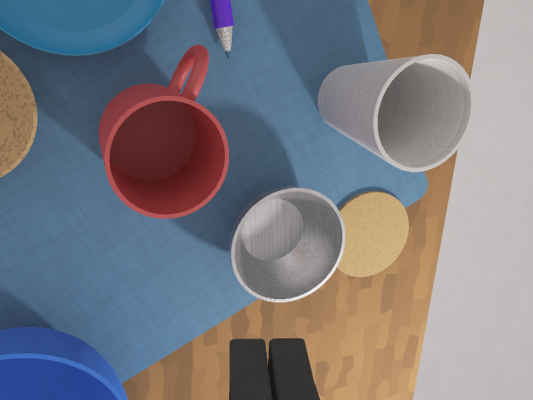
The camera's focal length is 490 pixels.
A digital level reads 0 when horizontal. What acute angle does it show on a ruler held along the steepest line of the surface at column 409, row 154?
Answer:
83 degrees
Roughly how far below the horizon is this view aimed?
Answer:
63 degrees
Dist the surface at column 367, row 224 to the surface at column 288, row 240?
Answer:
84 mm
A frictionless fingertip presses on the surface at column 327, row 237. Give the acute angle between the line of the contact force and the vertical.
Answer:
66 degrees
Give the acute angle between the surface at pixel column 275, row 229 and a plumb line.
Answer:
90 degrees
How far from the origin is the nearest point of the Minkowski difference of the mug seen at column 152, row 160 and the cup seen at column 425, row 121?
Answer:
99 mm
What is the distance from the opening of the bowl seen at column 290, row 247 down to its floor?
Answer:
40 mm
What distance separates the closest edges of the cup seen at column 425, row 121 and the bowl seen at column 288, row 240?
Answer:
51 mm
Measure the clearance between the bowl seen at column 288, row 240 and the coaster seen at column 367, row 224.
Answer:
21 mm
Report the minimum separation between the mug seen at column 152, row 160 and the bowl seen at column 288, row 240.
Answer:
51 mm
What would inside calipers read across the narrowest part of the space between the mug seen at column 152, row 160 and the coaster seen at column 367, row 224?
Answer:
154 mm
